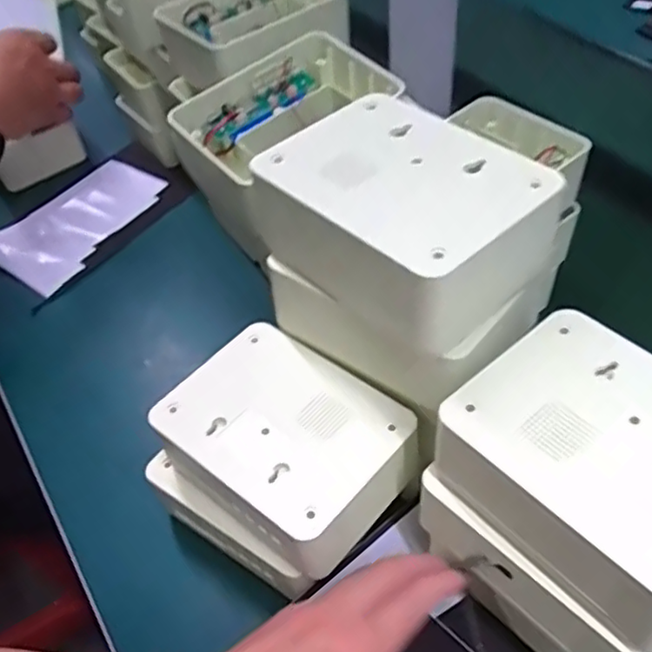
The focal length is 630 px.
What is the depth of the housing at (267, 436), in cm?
38.7
